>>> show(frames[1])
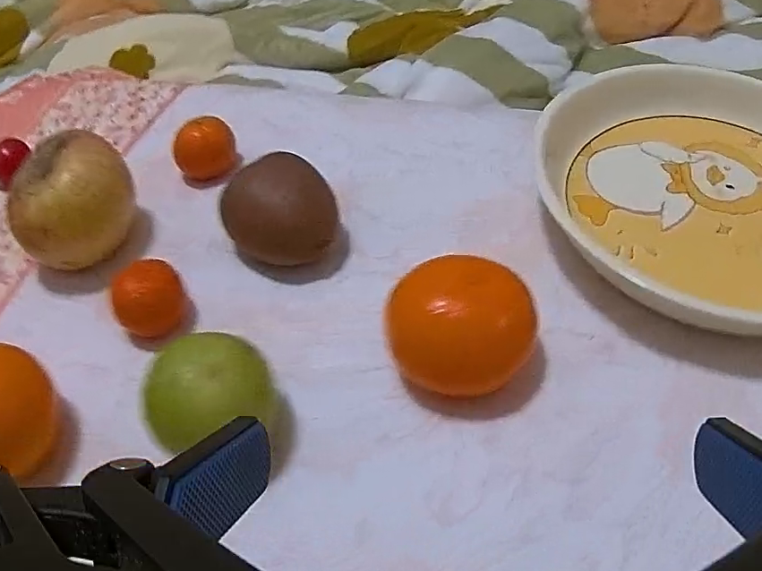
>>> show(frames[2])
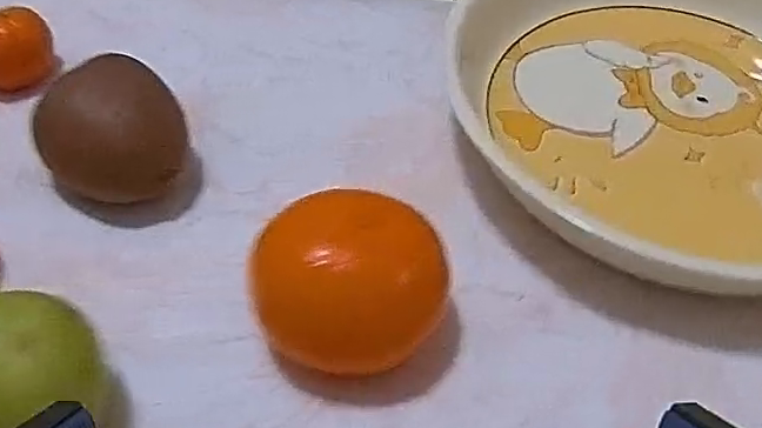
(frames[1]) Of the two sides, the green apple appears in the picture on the left.
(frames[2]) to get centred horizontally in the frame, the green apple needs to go right.
